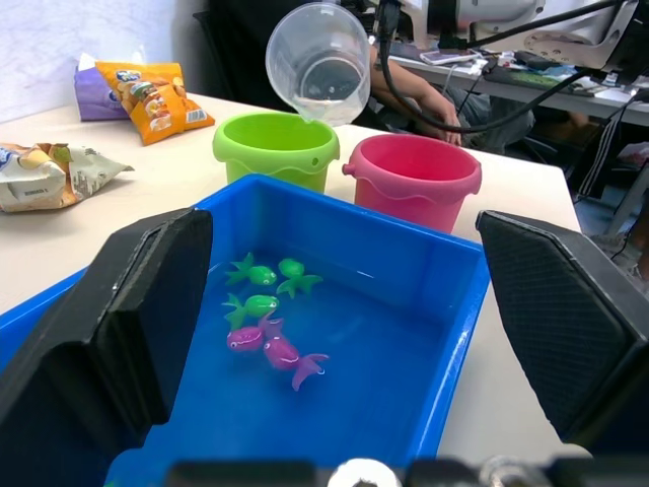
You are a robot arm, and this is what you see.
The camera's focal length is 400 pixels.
How far does the camera sit from the cup at (316, 63) in millimetres? Answer: 367
So which is further, point (174, 260) or point (447, 402)? Answer: point (447, 402)
Tell me how far into the scene point (293, 25) sits, measured from the camera. (Unit: millimetres) Answer: 353
